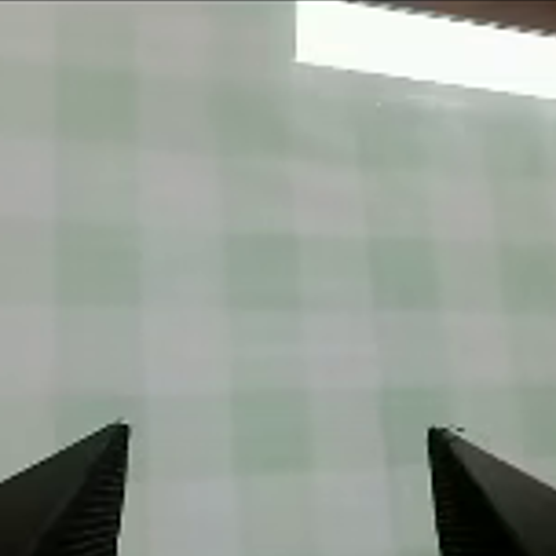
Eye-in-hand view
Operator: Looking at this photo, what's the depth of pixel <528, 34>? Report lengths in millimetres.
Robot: 516
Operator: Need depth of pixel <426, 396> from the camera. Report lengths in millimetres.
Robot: 425
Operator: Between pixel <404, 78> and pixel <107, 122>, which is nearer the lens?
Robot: pixel <107, 122>
